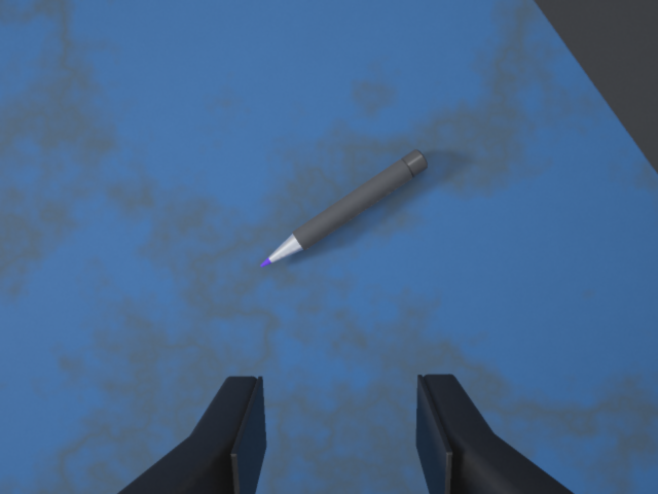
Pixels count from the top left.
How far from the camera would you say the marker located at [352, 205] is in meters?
Roughly 0.232 metres.

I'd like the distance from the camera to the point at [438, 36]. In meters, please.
Roughly 0.239 metres.

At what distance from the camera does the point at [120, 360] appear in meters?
Roughly 0.252 metres.

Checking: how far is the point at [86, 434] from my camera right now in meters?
Roughly 0.255 metres.

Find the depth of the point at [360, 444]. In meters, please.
Roughly 0.251 metres.

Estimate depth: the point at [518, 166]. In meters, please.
Roughly 0.241 metres.

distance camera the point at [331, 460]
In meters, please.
Roughly 0.252 metres.

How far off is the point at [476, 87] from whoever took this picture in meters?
Roughly 0.240 metres.

